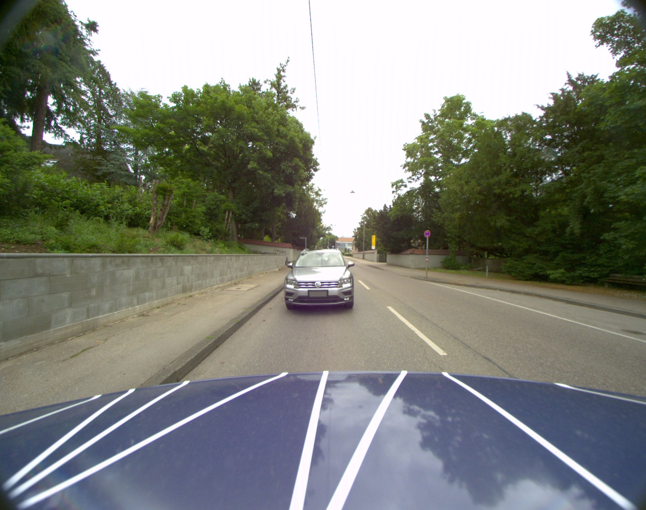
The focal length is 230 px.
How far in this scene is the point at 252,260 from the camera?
12.2 metres

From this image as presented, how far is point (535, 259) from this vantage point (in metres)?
12.9

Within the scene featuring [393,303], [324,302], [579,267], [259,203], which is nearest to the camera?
[324,302]

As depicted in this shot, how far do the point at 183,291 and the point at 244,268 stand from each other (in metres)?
4.60

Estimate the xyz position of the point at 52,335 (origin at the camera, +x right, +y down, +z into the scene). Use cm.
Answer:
(-384, 114, 335)

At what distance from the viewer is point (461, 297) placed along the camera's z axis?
8.69m

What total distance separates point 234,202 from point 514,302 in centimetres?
1849

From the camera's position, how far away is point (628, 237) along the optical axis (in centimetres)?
852

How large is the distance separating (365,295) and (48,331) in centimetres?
757

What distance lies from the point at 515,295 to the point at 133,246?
44.7 ft

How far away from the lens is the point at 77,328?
370 cm

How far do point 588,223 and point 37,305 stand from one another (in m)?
19.2

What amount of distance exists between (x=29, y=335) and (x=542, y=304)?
495 inches

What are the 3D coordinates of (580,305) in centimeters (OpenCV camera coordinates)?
(843, 166, 746)

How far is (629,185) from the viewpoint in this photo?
839 cm

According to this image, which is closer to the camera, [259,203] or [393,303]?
[393,303]

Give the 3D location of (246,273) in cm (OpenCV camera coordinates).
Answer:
(-371, 88, 1134)

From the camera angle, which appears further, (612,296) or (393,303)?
(612,296)

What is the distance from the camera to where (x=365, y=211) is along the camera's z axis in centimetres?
6248

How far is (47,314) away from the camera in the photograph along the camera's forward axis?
3298 millimetres

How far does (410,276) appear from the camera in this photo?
658 inches

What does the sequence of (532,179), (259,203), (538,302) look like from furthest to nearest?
(259,203), (532,179), (538,302)
